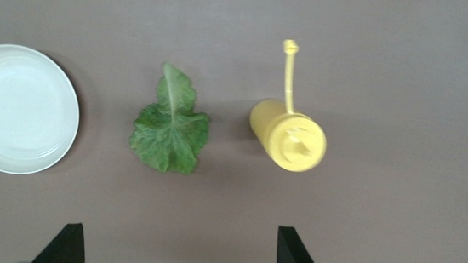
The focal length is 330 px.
### the lettuce leaf at (170,127) how wide
Report lengths in cm. A rough figure will do.
11 cm

### From this vantage point, how far off is the beige plate at (13,109) in cm? A rough figure will do.
It's roughly 51 cm from the lens.

### So how far away from us is the lettuce leaf at (170,127) in this picture in cm? A rough figure will do.
The camera is 50 cm from the lettuce leaf at (170,127).

